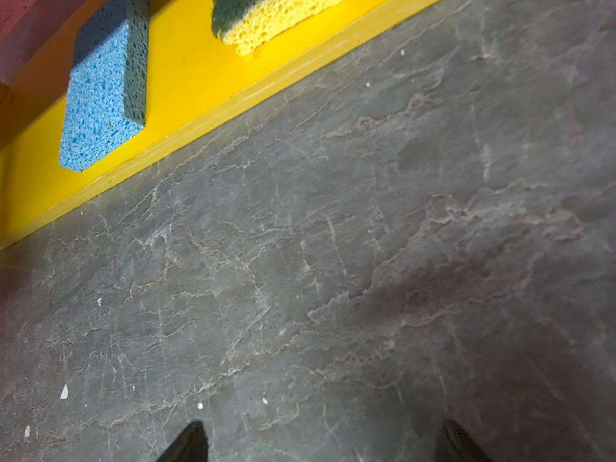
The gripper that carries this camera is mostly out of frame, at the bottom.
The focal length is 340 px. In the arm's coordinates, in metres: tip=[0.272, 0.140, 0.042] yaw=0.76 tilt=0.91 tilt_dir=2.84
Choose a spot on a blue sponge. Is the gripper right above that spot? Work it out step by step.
Blue sponge: at (106, 88)
Going straight down, the gripper lands at: (366, 427)
Offset right in the image ≈ -0.162 m
Offset up in the image ≈ 0.181 m
Image right, in the arm's axes = (cos(yaw), sin(yaw)) = (cos(0.76), sin(0.76)) = (0.725, 0.689)
Image up, in the arm's axes = (-sin(yaw), cos(yaw)) = (-0.689, 0.725)
Move = offset right × image right + offset up × image up = -0.162 × (0.725, 0.689) + 0.181 × (-0.689, 0.725) = (-0.242, 0.020) m
New position = tip + move = (0.272, 0.140) + (-0.242, 0.020) = (0.030, 0.160) m
Distance to move = √((-0.242)² + 0.020²) = 0.243 m
Lined up (within 0.02 m)? 0.243 ≥ 0.02, so no
